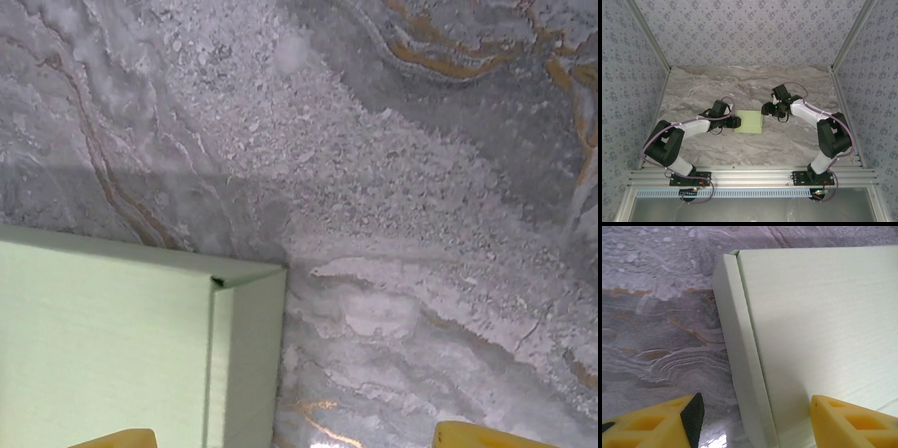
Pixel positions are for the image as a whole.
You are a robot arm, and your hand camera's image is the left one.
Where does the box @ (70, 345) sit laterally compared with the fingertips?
7.6 centimeters to the left

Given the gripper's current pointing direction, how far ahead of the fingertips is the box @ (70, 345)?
5.9 centimeters

